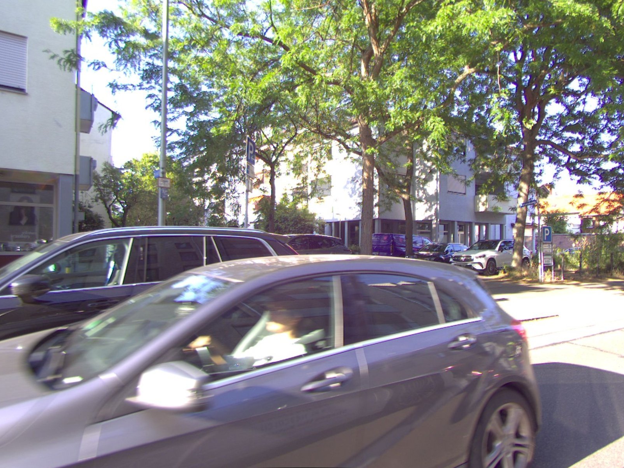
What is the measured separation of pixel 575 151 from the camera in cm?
1681

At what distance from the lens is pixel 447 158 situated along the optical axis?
23.8m

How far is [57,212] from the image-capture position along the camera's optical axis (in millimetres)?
10009

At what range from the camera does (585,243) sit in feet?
70.0

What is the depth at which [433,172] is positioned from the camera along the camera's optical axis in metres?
26.7

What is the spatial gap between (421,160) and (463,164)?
3.56 m

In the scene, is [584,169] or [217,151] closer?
[217,151]

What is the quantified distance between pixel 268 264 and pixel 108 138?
2818 centimetres

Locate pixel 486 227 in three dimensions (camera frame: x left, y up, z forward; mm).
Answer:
(-13745, 483, 30369)

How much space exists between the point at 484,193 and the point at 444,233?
4.19 m

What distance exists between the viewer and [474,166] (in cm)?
2510

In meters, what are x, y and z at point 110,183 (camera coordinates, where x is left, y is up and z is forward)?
(12.66, 3.03, 23.99)

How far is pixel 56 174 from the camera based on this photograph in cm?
1065

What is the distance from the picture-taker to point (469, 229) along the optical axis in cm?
2914

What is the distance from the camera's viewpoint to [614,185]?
19542 millimetres

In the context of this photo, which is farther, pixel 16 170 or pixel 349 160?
pixel 349 160

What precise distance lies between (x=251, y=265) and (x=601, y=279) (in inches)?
642

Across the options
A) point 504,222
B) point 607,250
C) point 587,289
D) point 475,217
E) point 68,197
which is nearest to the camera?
point 68,197

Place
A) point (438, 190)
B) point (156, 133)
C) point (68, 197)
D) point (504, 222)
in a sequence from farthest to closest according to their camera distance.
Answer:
point (504, 222) > point (438, 190) > point (68, 197) > point (156, 133)

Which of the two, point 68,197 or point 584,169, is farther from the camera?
point 584,169

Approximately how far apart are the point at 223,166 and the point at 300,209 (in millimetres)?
20127

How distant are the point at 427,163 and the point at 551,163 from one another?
6.16 metres

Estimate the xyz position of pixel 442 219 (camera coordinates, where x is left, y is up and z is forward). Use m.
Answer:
(-10.36, 1.07, 30.56)
